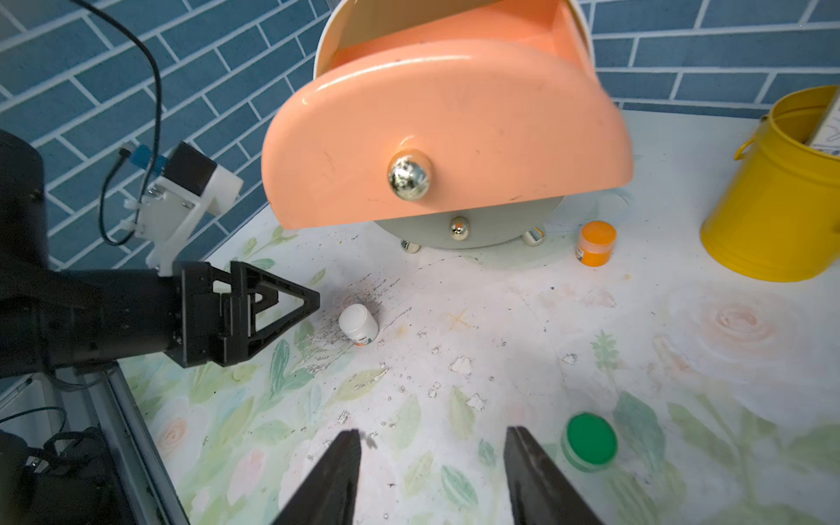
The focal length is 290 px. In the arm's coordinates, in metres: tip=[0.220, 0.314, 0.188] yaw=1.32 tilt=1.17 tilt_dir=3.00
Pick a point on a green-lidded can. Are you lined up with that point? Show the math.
Green-lidded can: at (590, 442)
Where the gripper would land if lowered vertically: (484, 498)
Gap right in the picture ≈ 0.080 m
Gap up in the picture ≈ 0.027 m
Picture right, in the arm's axes = (cos(yaw), sin(yaw)) = (cos(1.32), sin(1.32)) = (0.248, 0.969)
Picture up, in the arm's axes = (-sin(yaw), cos(yaw)) = (-0.969, 0.248)
Move = gap right * picture right + gap up * picture up = 0.080 * (0.248, 0.969) + 0.027 * (-0.969, 0.248) = (-0.006, 0.084) m
Target = tip + move = (0.220, 0.314) + (-0.006, 0.084) = (0.214, 0.398) m
Distance to move = sqrt((-0.006)^2 + 0.084^2) = 0.084 m
Lined up (within 0.02 m)? 0.084 >= 0.02, so no
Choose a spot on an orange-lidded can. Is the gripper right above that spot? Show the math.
Orange-lidded can: at (596, 243)
Where the gripper would land if lowered vertically: (484, 498)
Gap right in the picture ≈ 0.139 m
Gap up in the picture ≈ 0.192 m
Picture right, in the arm's axes = (cos(yaw), sin(yaw)) = (cos(1.32), sin(1.32)) = (0.248, 0.969)
Picture up, in the arm's axes = (-sin(yaw), cos(yaw)) = (-0.969, 0.248)
Move = gap right * picture right + gap up * picture up = 0.139 * (0.248, 0.969) + 0.192 * (-0.969, 0.248) = (-0.152, 0.182) m
Target = tip + move = (0.220, 0.314) + (-0.152, 0.182) = (0.068, 0.496) m
Distance to move = sqrt((-0.152)^2 + 0.182^2) = 0.237 m
Lined up (within 0.02 m)? 0.237 >= 0.02, so no
